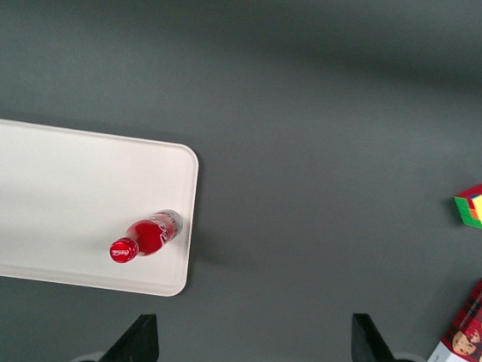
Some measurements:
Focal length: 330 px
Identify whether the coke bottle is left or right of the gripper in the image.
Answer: left
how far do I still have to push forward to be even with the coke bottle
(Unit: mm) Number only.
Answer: 287
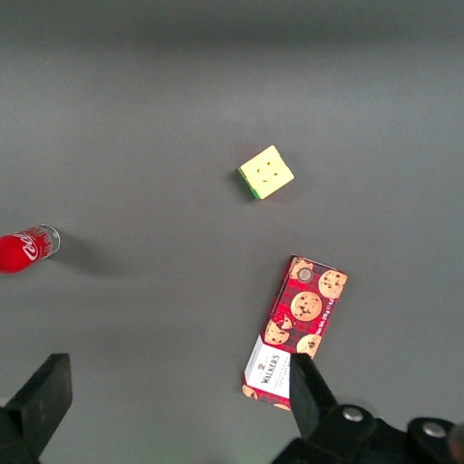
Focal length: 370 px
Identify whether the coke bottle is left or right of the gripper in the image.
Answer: left
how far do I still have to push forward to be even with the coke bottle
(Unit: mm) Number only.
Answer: 315
